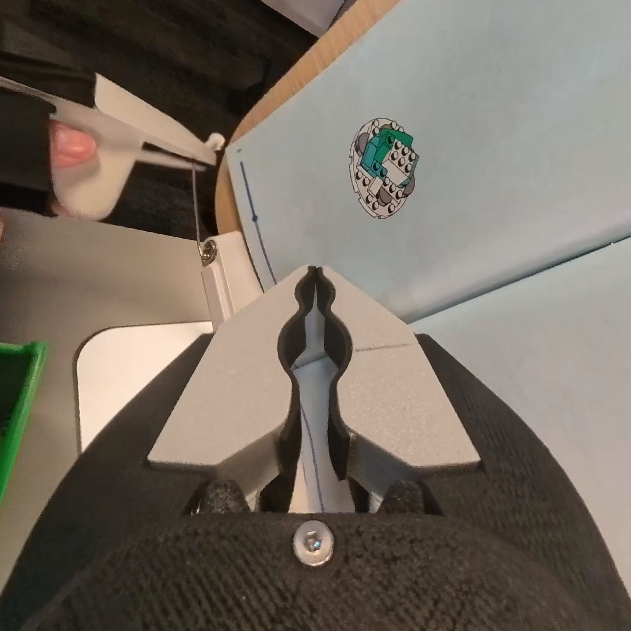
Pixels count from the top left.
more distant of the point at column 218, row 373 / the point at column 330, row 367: the point at column 330, row 367
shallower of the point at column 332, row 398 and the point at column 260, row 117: the point at column 332, row 398
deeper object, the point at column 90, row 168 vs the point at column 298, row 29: the point at column 298, row 29
